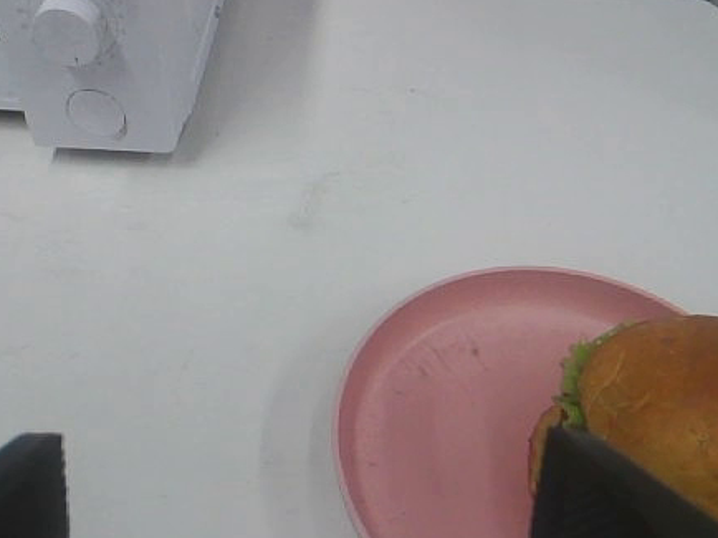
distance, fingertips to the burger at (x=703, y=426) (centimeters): 23
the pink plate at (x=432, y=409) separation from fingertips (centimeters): 30
